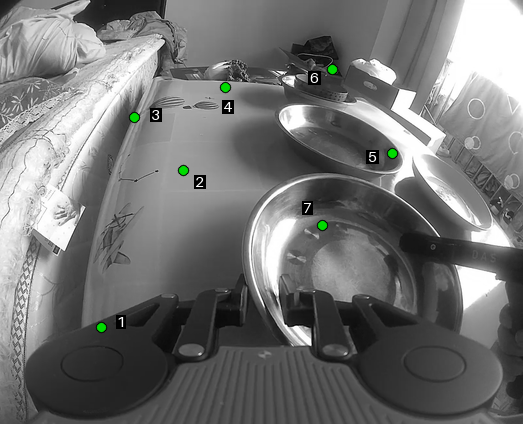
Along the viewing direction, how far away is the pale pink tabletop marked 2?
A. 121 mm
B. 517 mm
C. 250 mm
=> C
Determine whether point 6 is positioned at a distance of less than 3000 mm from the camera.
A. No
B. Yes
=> B
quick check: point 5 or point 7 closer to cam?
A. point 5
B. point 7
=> B
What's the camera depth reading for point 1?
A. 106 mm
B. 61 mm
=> B
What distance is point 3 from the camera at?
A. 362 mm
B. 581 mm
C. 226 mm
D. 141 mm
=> A
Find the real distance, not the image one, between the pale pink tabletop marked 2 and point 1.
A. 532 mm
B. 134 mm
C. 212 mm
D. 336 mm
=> C
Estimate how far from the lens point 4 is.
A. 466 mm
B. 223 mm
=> A
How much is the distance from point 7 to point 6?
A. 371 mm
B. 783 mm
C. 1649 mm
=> C
